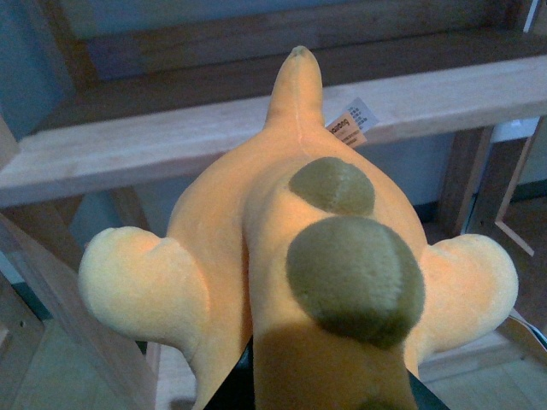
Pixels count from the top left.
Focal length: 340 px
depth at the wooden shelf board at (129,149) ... 27.4 cm
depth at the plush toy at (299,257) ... 6.2 cm
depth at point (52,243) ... 30.6 cm
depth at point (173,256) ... 12.5 cm
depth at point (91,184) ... 25.5 cm
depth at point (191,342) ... 12.1 cm
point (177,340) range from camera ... 12.2 cm
